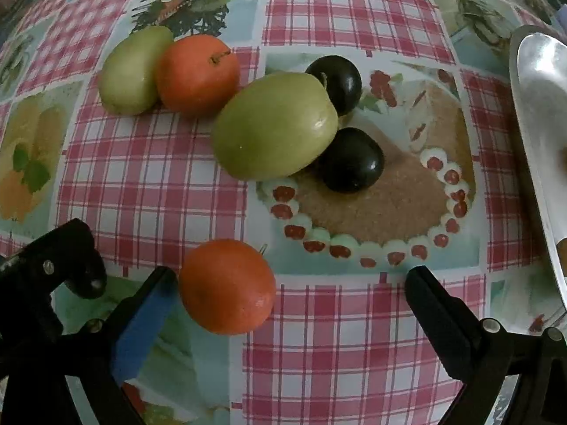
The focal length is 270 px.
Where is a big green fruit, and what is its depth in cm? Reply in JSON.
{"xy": [277, 124], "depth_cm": 9.0}
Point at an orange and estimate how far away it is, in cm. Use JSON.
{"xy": [225, 281], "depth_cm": 8.4}
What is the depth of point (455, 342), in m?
0.062
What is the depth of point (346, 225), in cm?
11.7
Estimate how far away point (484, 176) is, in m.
0.121
